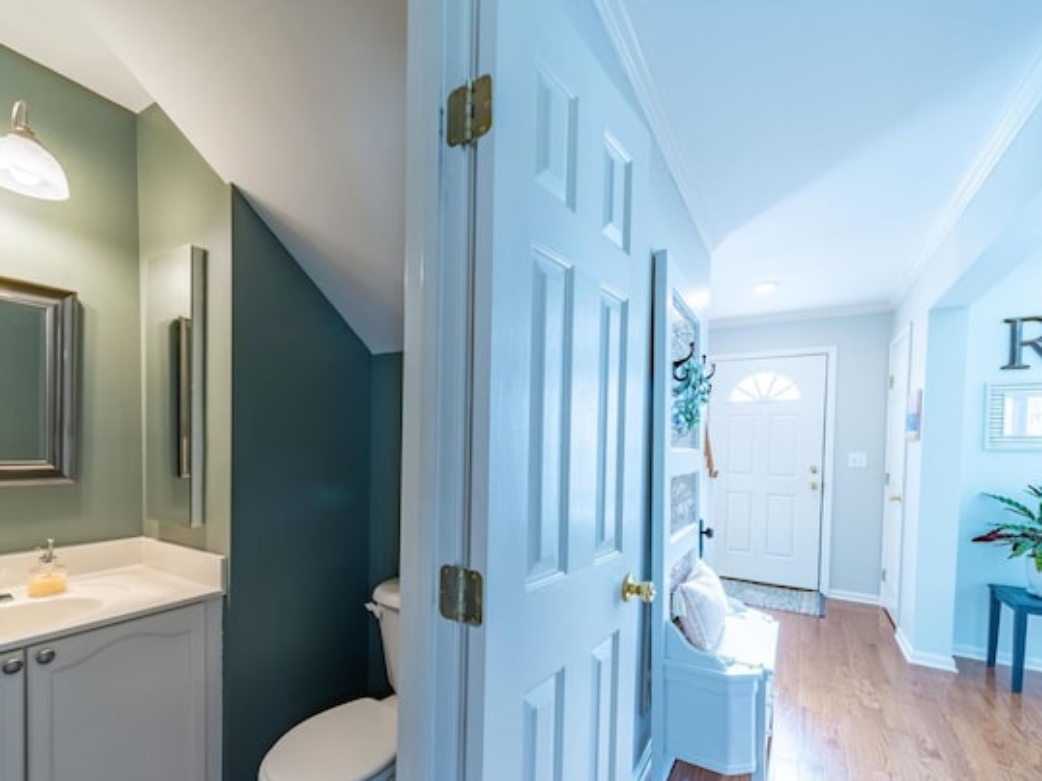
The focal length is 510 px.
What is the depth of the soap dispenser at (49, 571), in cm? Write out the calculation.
Edge pixels: (47, 539), (46, 597)
True size: about 17.4 cm
Size in the image = sqrt((47 - 46)^2 + (597 - 539)^2) = 58 px
Depth = focal length * true size / size in the image = 510 * 17.4 / 58 = 153.0 cm
